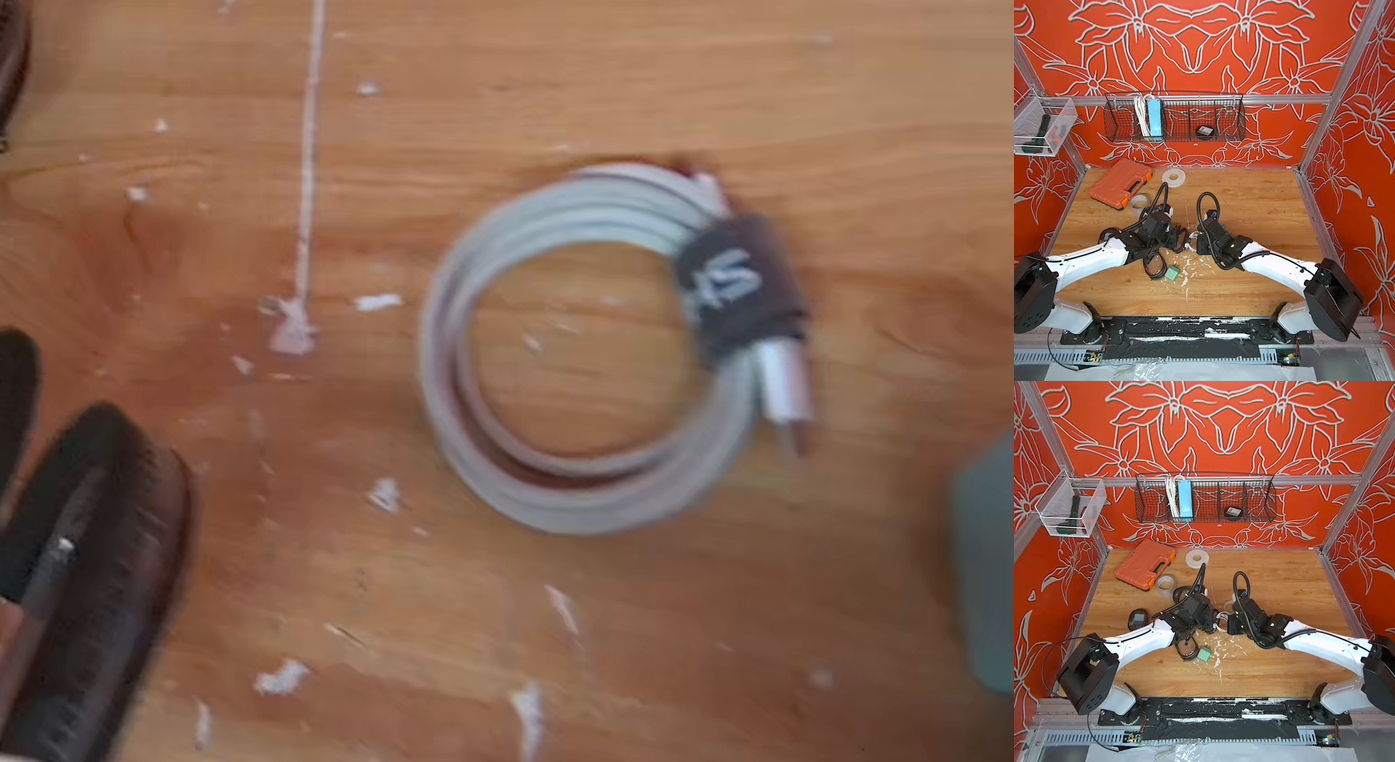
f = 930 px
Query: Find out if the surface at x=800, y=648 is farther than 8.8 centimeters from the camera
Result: yes
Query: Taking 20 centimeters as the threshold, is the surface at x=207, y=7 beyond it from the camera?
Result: yes
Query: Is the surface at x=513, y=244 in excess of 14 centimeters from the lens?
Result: yes
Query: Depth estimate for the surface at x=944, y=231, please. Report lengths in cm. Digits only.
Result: 22.5
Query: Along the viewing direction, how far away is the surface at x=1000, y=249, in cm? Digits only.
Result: 22.4
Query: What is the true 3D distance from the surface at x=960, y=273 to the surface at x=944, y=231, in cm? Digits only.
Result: 0.9
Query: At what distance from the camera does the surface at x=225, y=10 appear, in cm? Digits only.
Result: 25.3
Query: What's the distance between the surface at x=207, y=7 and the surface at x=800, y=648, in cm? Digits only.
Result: 20.4
